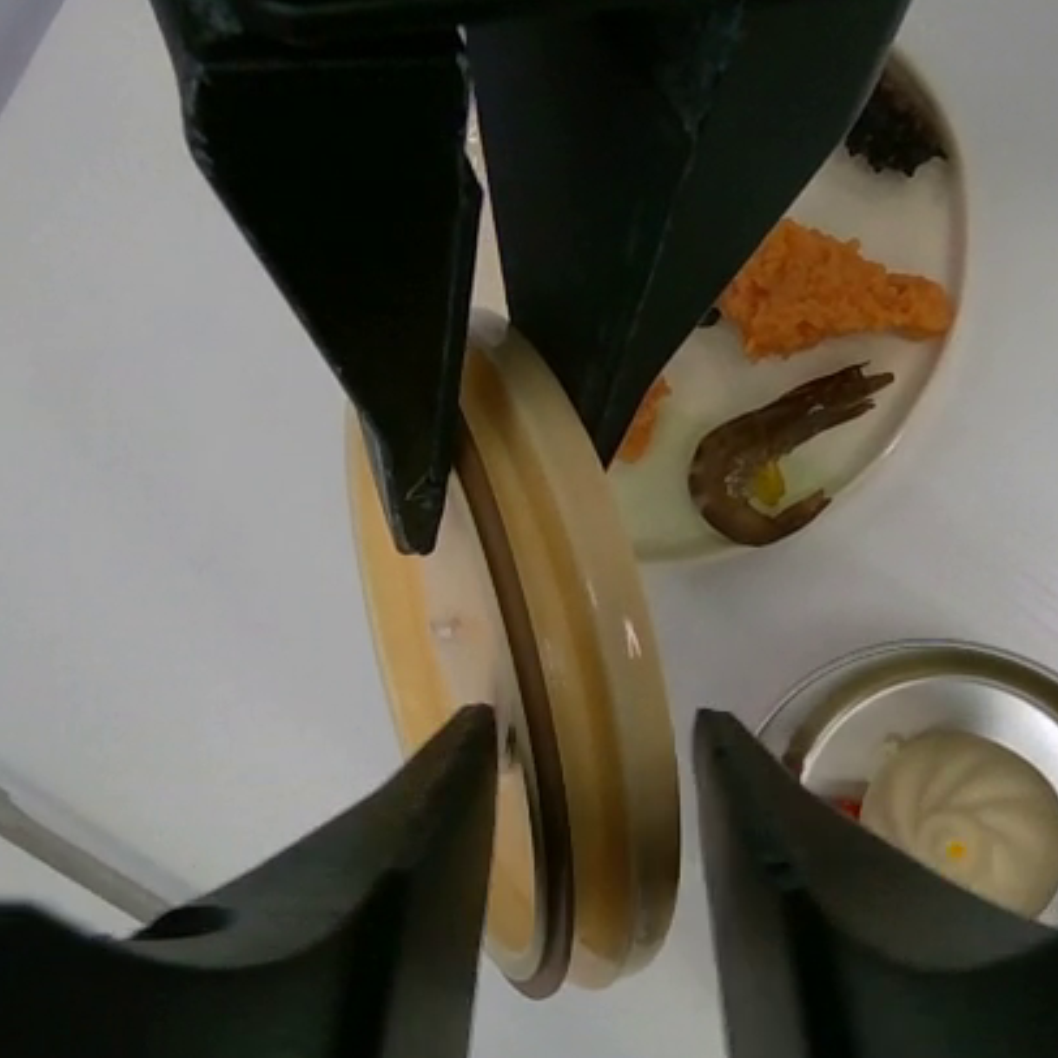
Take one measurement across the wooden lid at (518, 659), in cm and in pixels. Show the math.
Physical span ≈ 7.6 cm
Opposite edges: (462, 432), (600, 986)
Apparent span = √((600 − 462)² + (986 − 432)²) = 571 px
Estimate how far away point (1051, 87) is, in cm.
32.4
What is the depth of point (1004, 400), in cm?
32.3
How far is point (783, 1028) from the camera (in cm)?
8.5
